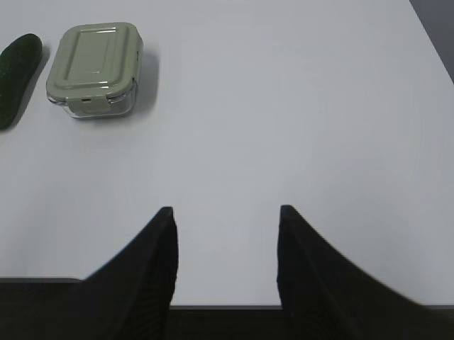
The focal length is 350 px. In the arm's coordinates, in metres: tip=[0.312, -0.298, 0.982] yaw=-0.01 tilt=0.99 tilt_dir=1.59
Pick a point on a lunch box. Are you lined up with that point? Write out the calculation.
Lunch box: pixel (94, 67)
Where the gripper would land if lowered straight down: (232, 316)
Gap right in the picture ≈ -0.158 m
Gap up in the picture ≈ 0.271 m
Picture right, in the arm's axes = (cos(yaw), sin(yaw)) = (cos(-0.01), sin(-0.01)) = (1.000, -0.010)
Picture up, in the arm's axes = (-sin(yaw), cos(yaw)) = (0.010, 1.000)
Move = gap right × picture right + gap up × picture up = -0.158 × (1.000, -0.010) + 0.271 × (0.010, 1.000) = (-0.155, 0.273) m
Goal = tip + move = (0.312, -0.298) + (-0.155, 0.273) = (0.157, -0.025) m
Length of the move = √((-0.155)² + 0.273²) = 0.314 m
Lined up (within 0.02 m)? 0.314 ≥ 0.02, so no
